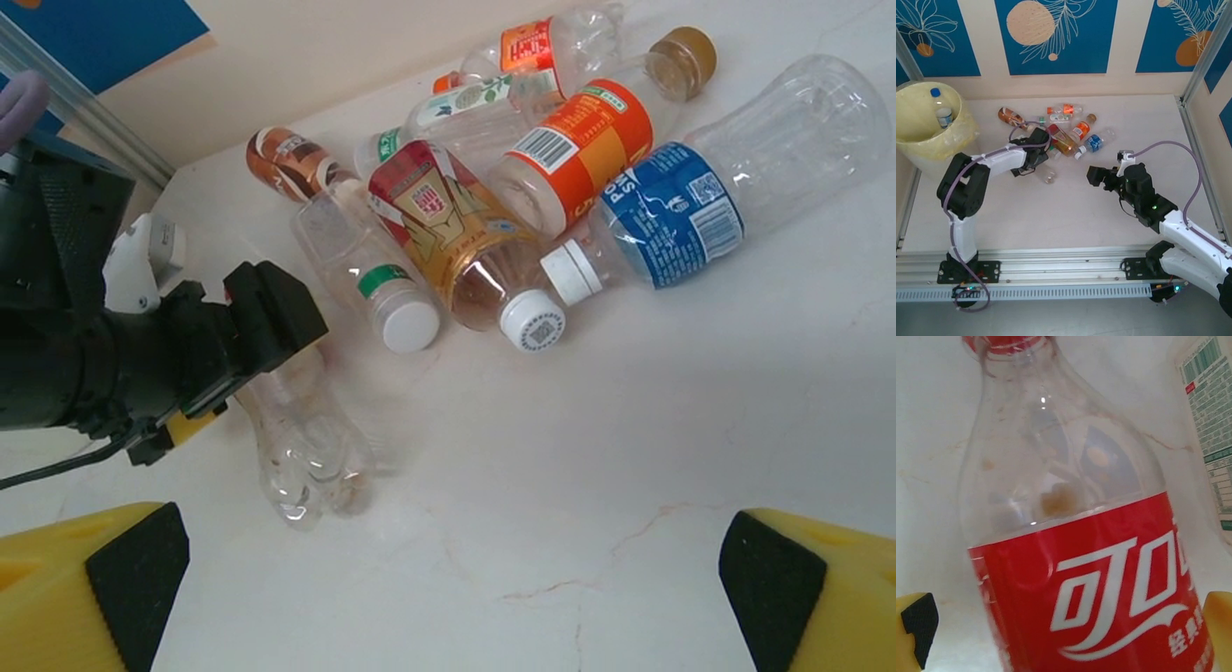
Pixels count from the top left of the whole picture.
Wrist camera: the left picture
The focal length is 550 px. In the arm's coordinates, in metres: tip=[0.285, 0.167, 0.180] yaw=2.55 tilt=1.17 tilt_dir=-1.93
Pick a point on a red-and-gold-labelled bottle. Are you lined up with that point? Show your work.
Red-and-gold-labelled bottle: pixel (448, 223)
Going straight down, the gripper lands at: (656, 654)
Gap right in the picture: about -0.056 m
Gap up in the picture: about 0.209 m
Picture right, in the arm's axes = (cos(yaw), sin(yaw)) = (cos(2.55), sin(2.55)) = (-0.830, 0.558)
Picture up, in the arm's axes = (-sin(yaw), cos(yaw)) = (-0.558, -0.830)
Move = gap right * picture right + gap up * picture up = -0.056 * (-0.830, 0.558) + 0.209 * (-0.558, -0.830) = (-0.070, -0.205) m
Target = tip + move = (0.285, 0.167) + (-0.070, -0.205) = (0.215, -0.038) m
Length of the move = sqrt((-0.070)^2 + (-0.205)^2) = 0.217 m
Lined up (within 0.02 m)? 0.217 >= 0.02, so no
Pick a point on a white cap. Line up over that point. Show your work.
White cap: pixel (410, 328)
Going straight down, the gripper lands at: (656, 654)
Gap right in the picture: about -0.100 m
Gap up in the picture: about 0.175 m
Picture right, in the arm's axes = (cos(yaw), sin(yaw)) = (cos(2.55), sin(2.55)) = (-0.830, 0.558)
Picture up, in the arm's axes = (-sin(yaw), cos(yaw)) = (-0.558, -0.830)
Move = gap right * picture right + gap up * picture up = -0.100 * (-0.830, 0.558) + 0.175 * (-0.558, -0.830) = (-0.015, -0.201) m
Target = tip + move = (0.285, 0.167) + (-0.015, -0.201) = (0.270, -0.034) m
Length of the move = sqrt((-0.015)^2 + (-0.201)^2) = 0.202 m
Lined up to begin with (within 0.02 m)? 0.202 >= 0.02, so no
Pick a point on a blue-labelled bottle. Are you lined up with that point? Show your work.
Blue-labelled bottle: pixel (687, 181)
Going straight down, the gripper lands at: (656, 654)
Gap right in the picture: about 0.066 m
Gap up in the picture: about 0.180 m
Picture right, in the arm's axes = (cos(yaw), sin(yaw)) = (cos(2.55), sin(2.55)) = (-0.830, 0.558)
Picture up, in the arm's axes = (-sin(yaw), cos(yaw)) = (-0.558, -0.830)
Move = gap right * picture right + gap up * picture up = 0.066 * (-0.830, 0.558) + 0.180 * (-0.558, -0.830) = (-0.155, -0.113) m
Target = tip + move = (0.285, 0.167) + (-0.155, -0.113) = (0.130, 0.054) m
Length of the move = sqrt((-0.155)^2 + (-0.113)^2) = 0.192 m
Lined up (within 0.02 m)? 0.192 >= 0.02, so no
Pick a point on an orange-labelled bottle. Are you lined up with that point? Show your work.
Orange-labelled bottle: pixel (588, 139)
Going straight down, the gripper lands at: (656, 654)
Gap right in the picture: about 0.027 m (as if seen from straight overhead; perspective puts the point's pixel left of the landing spot)
Gap up in the picture: about 0.246 m
Picture right, in the arm's axes = (cos(yaw), sin(yaw)) = (cos(2.55), sin(2.55)) = (-0.830, 0.558)
Picture up, in the arm's axes = (-sin(yaw), cos(yaw)) = (-0.558, -0.830)
Move = gap right * picture right + gap up * picture up = 0.027 * (-0.830, 0.558) + 0.246 * (-0.558, -0.830) = (-0.160, -0.189) m
Target = tip + move = (0.285, 0.167) + (-0.160, -0.189) = (0.125, -0.022) m
Length of the move = sqrt((-0.160)^2 + (-0.189)^2) = 0.248 m
Lined up (within 0.02 m)? 0.248 >= 0.02, so no
